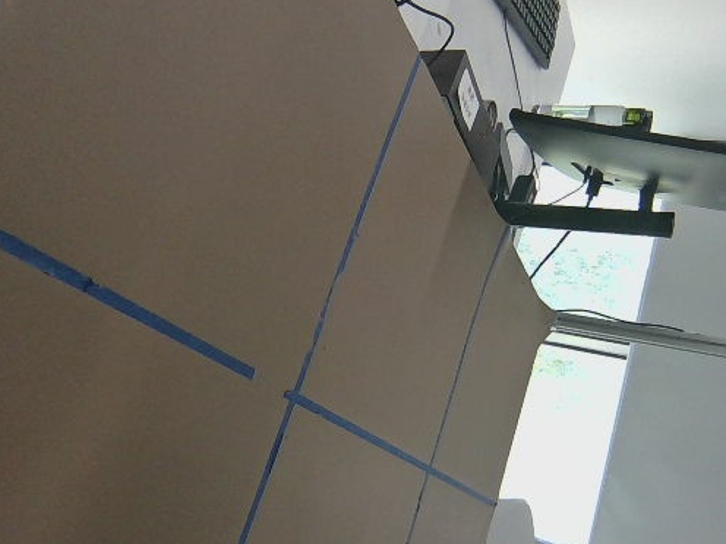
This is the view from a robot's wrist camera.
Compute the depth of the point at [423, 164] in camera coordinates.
It's roughly 80.0 cm from the lens.
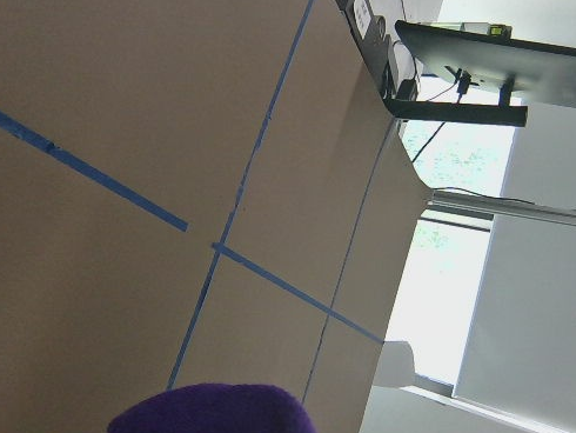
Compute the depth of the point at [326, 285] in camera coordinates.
It's roughly 94.8 cm from the lens.
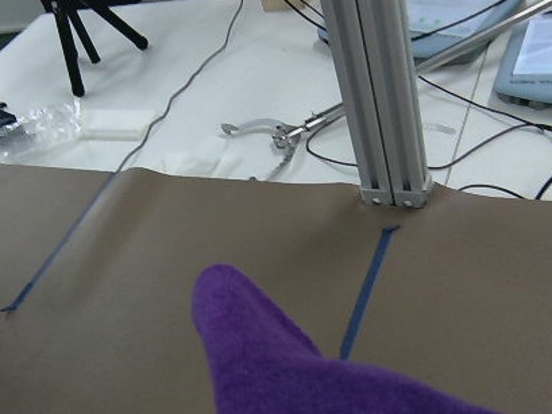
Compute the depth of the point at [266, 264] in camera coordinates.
It's roughly 58.5 cm from the lens.
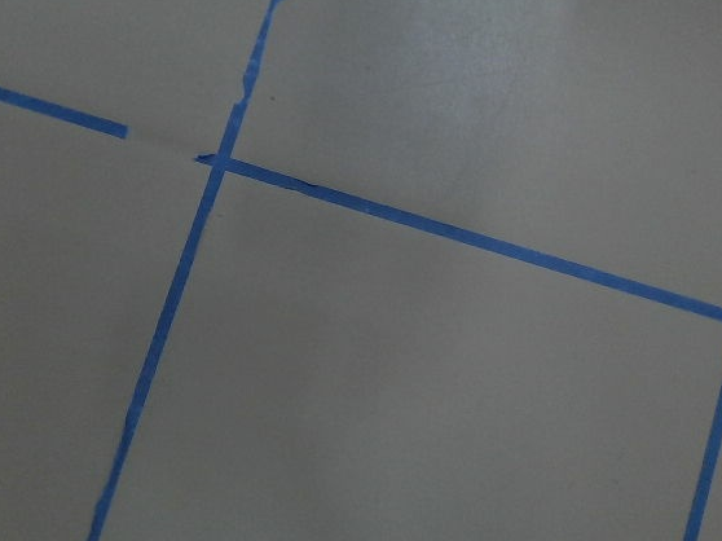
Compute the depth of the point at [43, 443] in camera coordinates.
It's roughly 41.2 cm from the lens.
